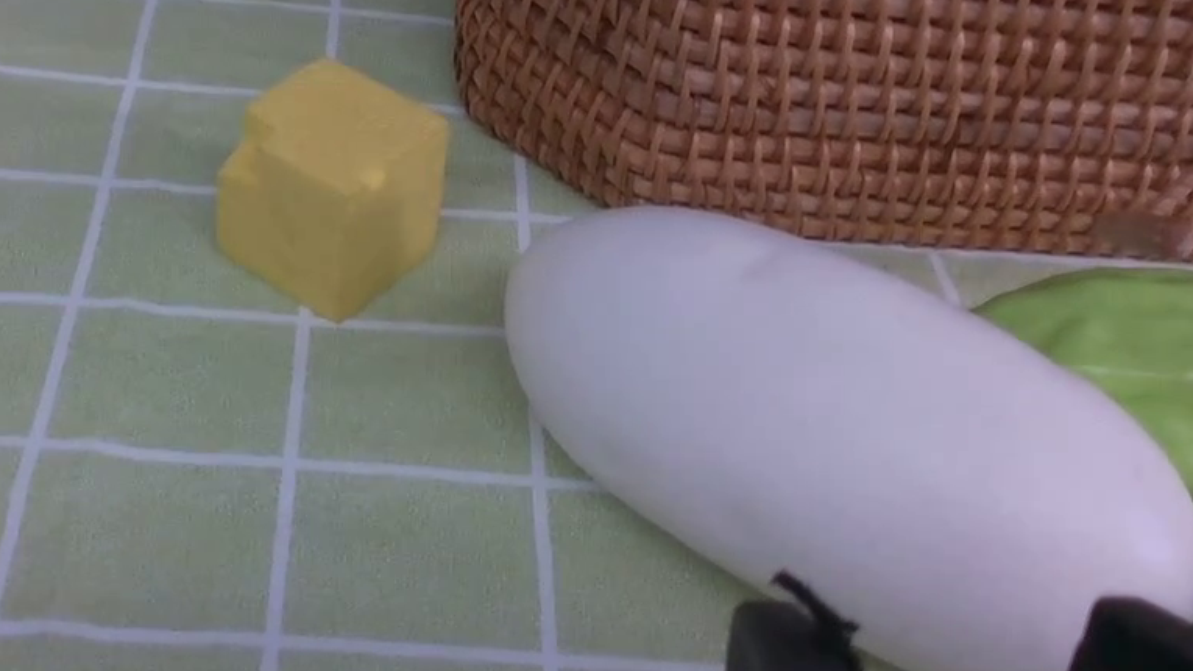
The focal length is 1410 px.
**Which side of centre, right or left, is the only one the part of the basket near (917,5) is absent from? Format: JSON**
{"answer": "left"}

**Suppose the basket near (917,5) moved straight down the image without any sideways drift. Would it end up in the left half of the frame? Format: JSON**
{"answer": "no"}

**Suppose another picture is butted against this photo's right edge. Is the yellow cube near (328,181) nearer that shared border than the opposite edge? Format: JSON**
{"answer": "no"}

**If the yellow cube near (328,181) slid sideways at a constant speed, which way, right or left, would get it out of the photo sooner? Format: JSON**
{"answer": "left"}

